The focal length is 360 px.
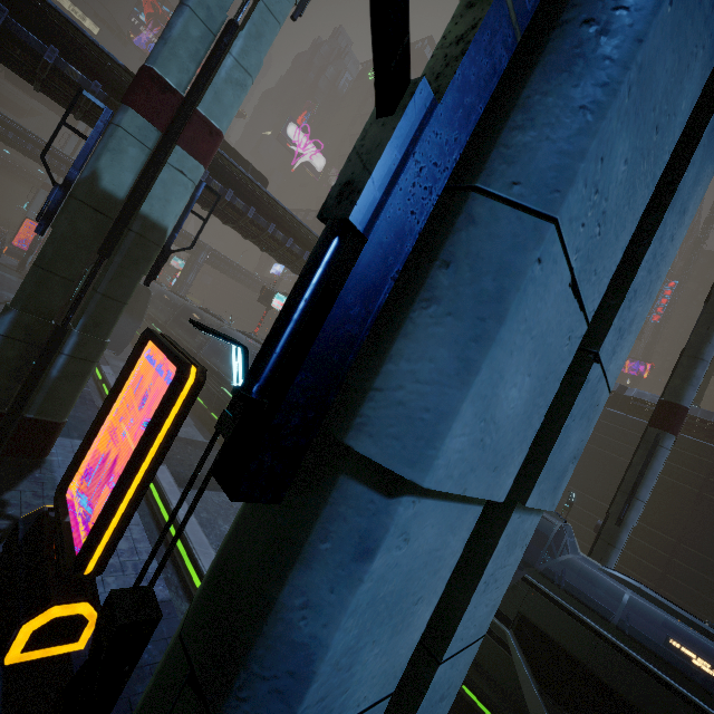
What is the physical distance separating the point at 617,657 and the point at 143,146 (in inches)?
648

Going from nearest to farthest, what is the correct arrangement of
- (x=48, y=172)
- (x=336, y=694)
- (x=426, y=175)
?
(x=426, y=175), (x=336, y=694), (x=48, y=172)

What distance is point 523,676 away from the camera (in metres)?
8.80

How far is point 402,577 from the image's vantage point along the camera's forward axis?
124cm

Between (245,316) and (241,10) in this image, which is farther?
(245,316)

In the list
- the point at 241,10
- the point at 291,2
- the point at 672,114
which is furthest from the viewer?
the point at 291,2

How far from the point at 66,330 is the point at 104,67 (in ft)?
36.2

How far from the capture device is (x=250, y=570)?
1.20 meters

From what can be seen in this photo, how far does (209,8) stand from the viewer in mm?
8922

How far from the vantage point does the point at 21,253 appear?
40.5 m

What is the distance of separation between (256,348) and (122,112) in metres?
46.7

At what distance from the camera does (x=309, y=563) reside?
1.09 metres

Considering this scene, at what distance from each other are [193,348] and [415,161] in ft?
97.9

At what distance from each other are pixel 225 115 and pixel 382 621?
12.1m

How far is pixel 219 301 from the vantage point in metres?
67.7

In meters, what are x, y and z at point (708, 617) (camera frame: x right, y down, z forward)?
(18.66, 13.81, 18.92)

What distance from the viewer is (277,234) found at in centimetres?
1980

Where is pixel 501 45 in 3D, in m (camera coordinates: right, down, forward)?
(0.46, -0.99, 1.13)

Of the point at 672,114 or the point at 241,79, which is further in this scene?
the point at 241,79

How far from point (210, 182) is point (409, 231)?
18.9 meters

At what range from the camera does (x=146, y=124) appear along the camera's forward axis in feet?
28.9

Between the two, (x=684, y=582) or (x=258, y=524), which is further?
(x=684, y=582)

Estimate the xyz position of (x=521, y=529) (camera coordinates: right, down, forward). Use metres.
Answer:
(0.99, 1.04, 2.15)
